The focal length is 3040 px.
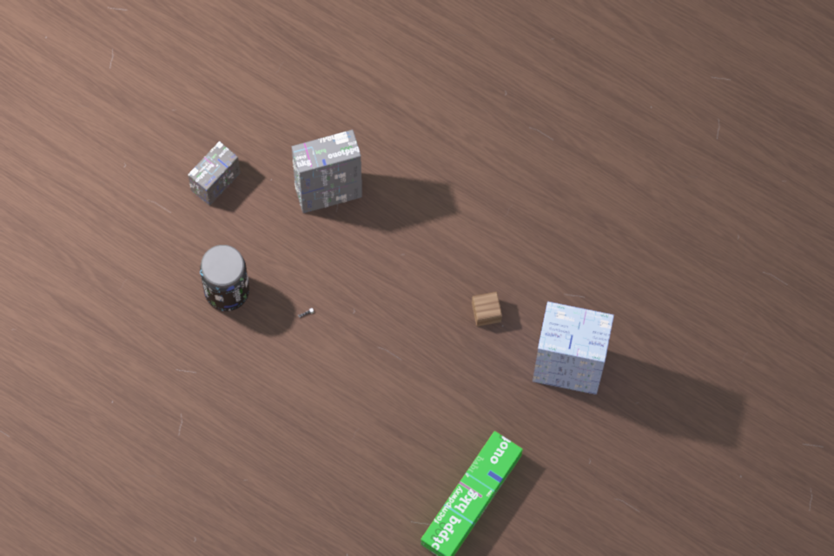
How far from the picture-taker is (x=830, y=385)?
13.784 ft

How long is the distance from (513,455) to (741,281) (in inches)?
16.37

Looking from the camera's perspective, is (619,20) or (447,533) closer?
(447,533)

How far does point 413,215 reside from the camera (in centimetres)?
426.9

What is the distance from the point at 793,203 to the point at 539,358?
0.47m

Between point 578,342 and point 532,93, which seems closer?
point 578,342

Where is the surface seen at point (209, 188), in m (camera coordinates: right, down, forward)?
(-0.287, -0.123, 4.211)

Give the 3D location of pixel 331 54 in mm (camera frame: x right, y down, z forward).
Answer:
(-122, -319, 4339)

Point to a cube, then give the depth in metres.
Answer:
(486, 308), 4.193 metres

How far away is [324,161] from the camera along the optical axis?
13.475 feet

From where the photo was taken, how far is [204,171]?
4.21 m

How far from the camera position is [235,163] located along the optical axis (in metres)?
4.23

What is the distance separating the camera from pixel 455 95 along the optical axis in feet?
14.18

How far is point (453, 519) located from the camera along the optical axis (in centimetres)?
410.1

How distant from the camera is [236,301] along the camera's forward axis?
4190 mm

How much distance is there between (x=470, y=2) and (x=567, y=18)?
142mm

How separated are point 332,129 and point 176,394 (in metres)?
0.44
